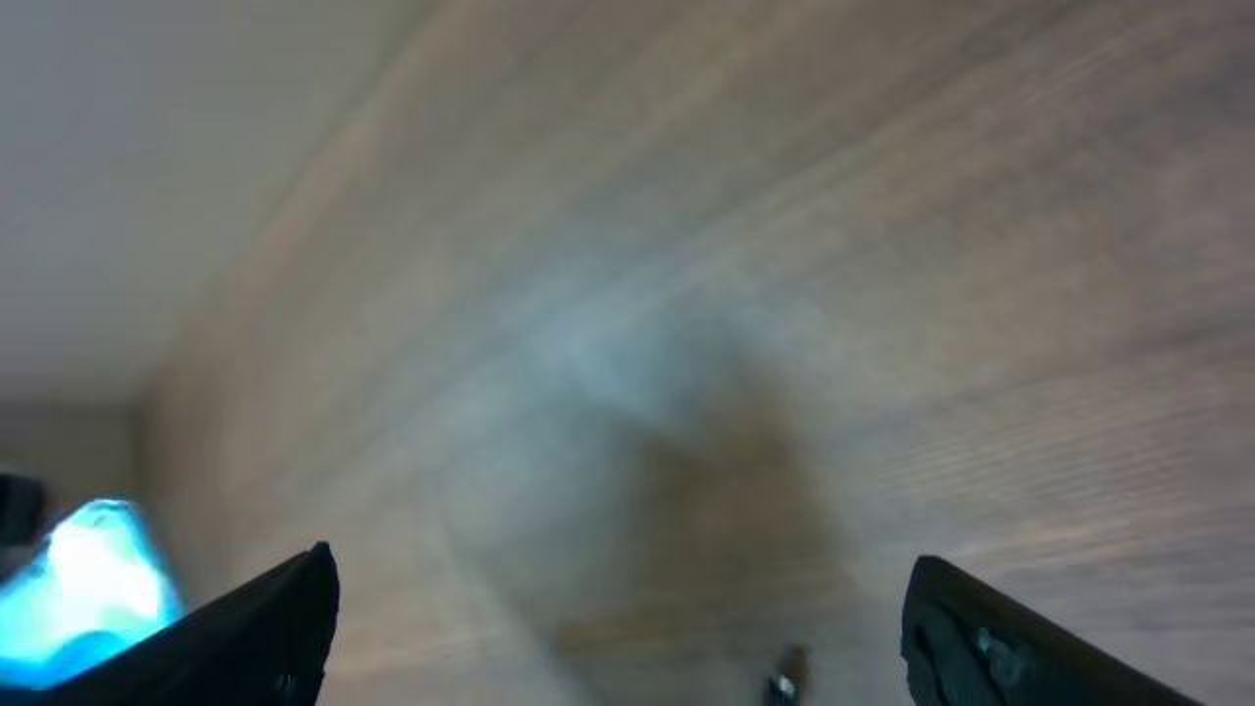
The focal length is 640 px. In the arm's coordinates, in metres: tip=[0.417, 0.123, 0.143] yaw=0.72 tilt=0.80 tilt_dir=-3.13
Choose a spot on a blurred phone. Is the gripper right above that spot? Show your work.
Blurred phone: pixel (89, 577)
Where the gripper would land: (903, 475)
Error right in the image ~ -0.127 m
Error up in the image ~ -0.015 m
Image right, in the arm's axes = (cos(yaw), sin(yaw)) = (cos(0.72), sin(0.72)) = (0.752, 0.659)
Image up, in the arm's axes = (-sin(yaw), cos(yaw)) = (-0.659, 0.752)
Move = error right * image right + error up * image up = -0.127 * (0.752, 0.659) + (-0.015) * (-0.659, 0.752) = (-0.086, -0.095) m
New position = tip + move = (0.417, 0.123) + (-0.086, -0.095) = (0.331, 0.028) m
Distance to move = sqrt((-0.086)**2 + (-0.095)**2) = 0.128 m
Lined up (within 0.02 m)? 0.128 >= 0.02, so no
